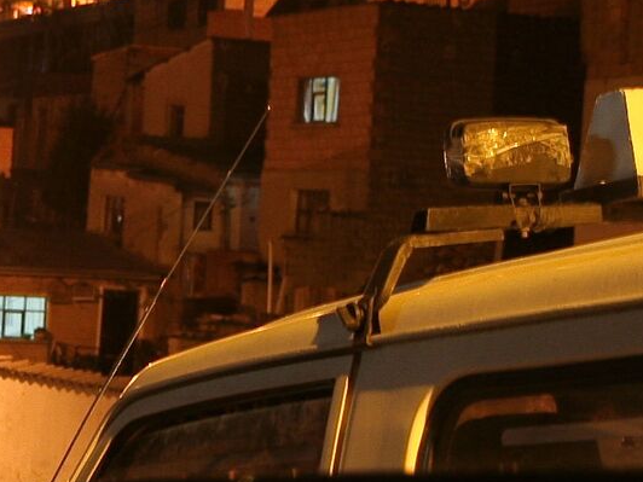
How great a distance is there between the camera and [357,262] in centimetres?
2500

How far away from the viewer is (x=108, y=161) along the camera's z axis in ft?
115

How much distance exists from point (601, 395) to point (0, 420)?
1583cm

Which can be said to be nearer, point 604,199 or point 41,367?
point 604,199

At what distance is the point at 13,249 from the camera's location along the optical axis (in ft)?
97.1

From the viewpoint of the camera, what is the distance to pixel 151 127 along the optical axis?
37.6 metres

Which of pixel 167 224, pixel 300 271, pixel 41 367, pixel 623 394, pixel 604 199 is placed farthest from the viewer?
pixel 167 224

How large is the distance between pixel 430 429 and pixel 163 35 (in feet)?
136

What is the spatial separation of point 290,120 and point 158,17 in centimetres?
1809

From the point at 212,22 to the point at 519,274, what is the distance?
3755 centimetres

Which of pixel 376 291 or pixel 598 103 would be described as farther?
pixel 598 103

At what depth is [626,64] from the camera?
1905 centimetres

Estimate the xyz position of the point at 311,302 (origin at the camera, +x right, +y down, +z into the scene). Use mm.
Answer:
(-171, 892, 24893)

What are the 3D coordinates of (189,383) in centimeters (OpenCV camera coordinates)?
(-29, 32, 376)

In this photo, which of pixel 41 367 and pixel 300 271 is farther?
pixel 300 271

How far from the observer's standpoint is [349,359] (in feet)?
10.4

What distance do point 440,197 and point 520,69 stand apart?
7.62 feet

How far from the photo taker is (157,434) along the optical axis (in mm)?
3896

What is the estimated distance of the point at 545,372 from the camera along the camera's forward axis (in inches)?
107

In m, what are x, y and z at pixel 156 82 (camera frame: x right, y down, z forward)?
(-3.68, -3.54, 37.60)

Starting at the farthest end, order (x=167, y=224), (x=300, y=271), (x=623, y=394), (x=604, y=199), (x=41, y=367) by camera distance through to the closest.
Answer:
(x=167, y=224)
(x=300, y=271)
(x=41, y=367)
(x=604, y=199)
(x=623, y=394)

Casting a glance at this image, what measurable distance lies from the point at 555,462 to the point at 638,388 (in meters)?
0.28

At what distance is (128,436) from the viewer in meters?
3.93
